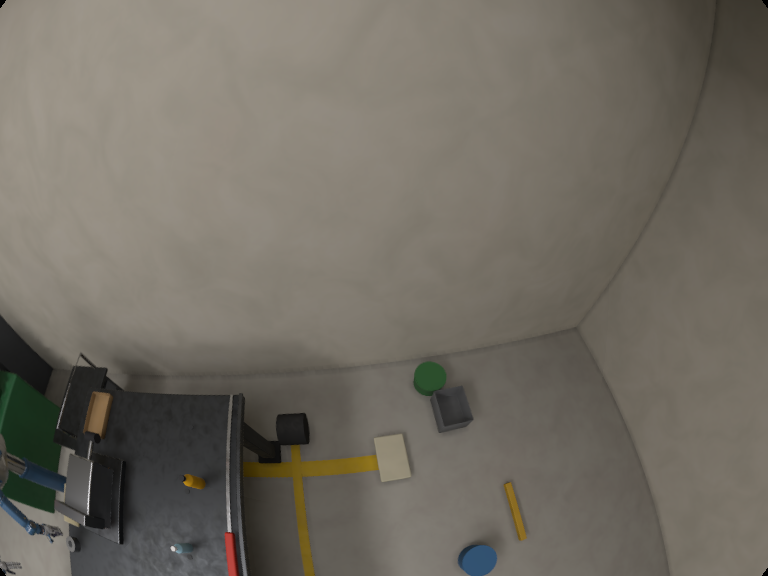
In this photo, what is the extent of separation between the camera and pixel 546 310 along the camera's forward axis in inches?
90.88

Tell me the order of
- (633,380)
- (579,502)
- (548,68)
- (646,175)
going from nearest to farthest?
(548,68)
(646,175)
(579,502)
(633,380)

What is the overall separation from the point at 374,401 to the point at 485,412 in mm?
922

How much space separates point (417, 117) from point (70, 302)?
8.782 feet

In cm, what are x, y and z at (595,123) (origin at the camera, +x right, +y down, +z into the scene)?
(113.4, -88.2, 105.9)

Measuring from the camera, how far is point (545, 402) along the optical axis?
84.51 inches

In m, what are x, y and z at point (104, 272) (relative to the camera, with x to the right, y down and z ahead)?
(-1.748, -0.097, 1.181)

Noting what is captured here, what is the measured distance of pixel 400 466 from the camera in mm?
1762

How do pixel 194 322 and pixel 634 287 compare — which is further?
pixel 634 287

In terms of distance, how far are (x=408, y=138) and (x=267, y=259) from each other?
916mm

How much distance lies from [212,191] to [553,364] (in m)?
3.029

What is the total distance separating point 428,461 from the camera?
1.832m

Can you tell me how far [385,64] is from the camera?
835 mm

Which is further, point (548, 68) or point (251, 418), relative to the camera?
point (251, 418)

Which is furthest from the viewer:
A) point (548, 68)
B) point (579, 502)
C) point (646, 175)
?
point (579, 502)

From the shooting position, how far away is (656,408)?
1559 millimetres

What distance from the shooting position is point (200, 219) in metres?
1.150

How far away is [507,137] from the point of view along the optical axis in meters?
1.116

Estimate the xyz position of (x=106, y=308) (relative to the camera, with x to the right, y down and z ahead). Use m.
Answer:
(-2.013, 0.149, 1.378)

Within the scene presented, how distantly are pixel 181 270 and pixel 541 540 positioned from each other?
10.025ft

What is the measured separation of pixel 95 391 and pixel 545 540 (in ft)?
11.051

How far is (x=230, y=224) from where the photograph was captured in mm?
1212

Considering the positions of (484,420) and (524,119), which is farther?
(484,420)
